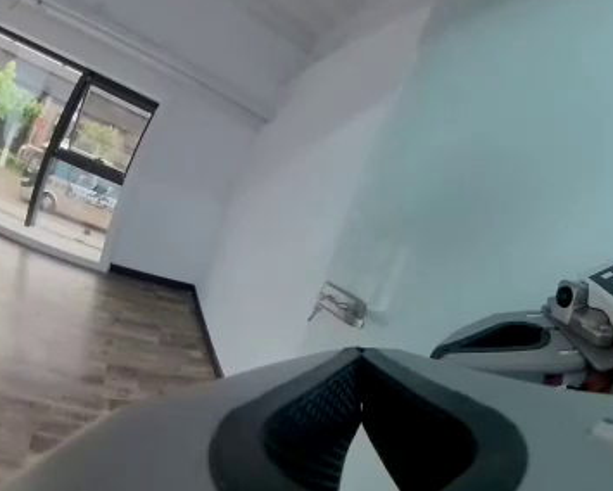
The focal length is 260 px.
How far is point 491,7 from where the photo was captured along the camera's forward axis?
20.94 inches

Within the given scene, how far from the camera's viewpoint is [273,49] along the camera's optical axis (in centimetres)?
249.6

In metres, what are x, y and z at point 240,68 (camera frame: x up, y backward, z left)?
(1.844, -2.442, 0.767)

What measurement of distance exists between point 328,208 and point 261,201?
87.2 centimetres

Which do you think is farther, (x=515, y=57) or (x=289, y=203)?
(x=289, y=203)

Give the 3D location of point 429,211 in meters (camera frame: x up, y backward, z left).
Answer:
(0.081, -0.583, -0.297)

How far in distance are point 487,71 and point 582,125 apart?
330 millimetres

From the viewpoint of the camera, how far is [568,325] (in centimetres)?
13.3

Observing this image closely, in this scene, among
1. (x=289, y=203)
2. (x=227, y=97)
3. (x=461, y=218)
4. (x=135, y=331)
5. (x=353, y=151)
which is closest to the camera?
(x=461, y=218)

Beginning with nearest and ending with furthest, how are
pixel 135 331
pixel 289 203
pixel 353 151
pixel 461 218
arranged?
pixel 461 218
pixel 353 151
pixel 289 203
pixel 135 331

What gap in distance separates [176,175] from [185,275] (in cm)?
105.4

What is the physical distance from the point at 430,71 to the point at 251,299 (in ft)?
4.618

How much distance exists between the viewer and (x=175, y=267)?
9.074 feet

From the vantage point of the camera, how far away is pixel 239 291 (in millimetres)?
1707

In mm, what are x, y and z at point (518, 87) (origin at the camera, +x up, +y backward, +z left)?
(385, -430, -500)

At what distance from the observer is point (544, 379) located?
12.4 centimetres

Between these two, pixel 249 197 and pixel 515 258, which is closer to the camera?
pixel 515 258

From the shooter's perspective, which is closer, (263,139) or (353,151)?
(353,151)

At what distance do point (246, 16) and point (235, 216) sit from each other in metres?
2.228

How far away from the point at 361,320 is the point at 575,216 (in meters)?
0.523

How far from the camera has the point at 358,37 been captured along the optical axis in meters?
1.586

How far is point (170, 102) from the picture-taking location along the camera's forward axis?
2.372 m

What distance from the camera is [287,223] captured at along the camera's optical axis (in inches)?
54.92
